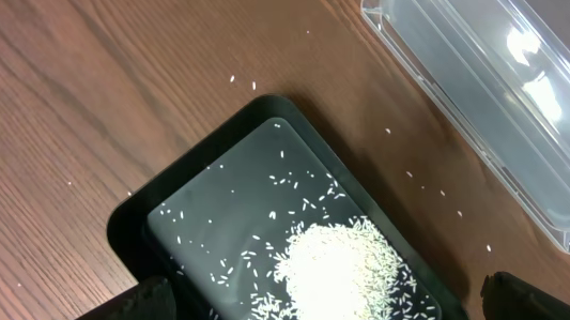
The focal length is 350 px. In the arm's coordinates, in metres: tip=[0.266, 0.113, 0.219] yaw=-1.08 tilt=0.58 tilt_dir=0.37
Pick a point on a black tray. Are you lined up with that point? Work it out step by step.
Black tray: pixel (160, 243)
Where the gripper would land: (305, 234)
Error right in the image: about -0.131 m
Error up in the image: about -0.009 m
Image right, in the arm's axes = (cos(yaw), sin(yaw)) = (cos(-1.08), sin(-1.08)) = (0.471, -0.882)
Image up, in the arm's axes = (-sin(yaw), cos(yaw)) = (0.882, 0.471)
Move = error right * image right + error up * image up = -0.131 * (0.471, -0.882) + (-0.009) * (0.882, 0.471) = (-0.070, 0.111) m
Target = tip + move = (0.266, 0.113) + (-0.070, 0.111) = (0.196, 0.224) m
Distance to move = sqrt((-0.070)^2 + 0.111^2) = 0.131 m
Lined up (within 0.02 m)? 0.131 >= 0.02, so no
